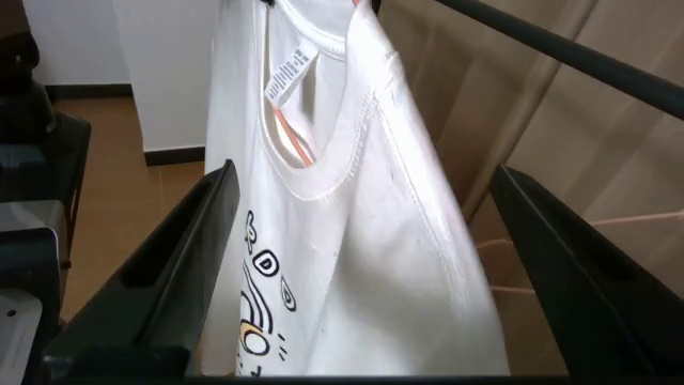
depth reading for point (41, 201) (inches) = 17.4
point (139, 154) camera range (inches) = 75.2
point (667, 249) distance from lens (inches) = 20.7
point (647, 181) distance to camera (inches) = 21.0
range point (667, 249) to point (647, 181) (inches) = 4.3
